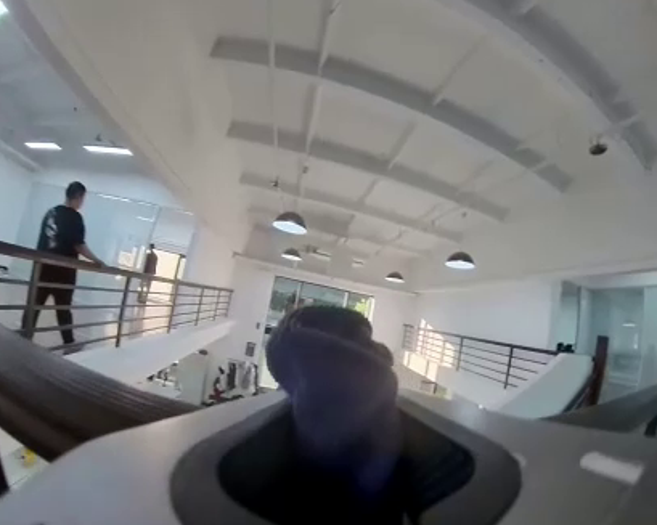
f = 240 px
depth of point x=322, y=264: 6.00m
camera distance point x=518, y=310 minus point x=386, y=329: -3.03m
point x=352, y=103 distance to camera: 2.31m
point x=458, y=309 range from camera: 4.41m
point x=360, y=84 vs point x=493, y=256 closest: point x=360, y=84
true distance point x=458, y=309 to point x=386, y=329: 2.16m
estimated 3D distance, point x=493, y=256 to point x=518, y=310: 1.00m
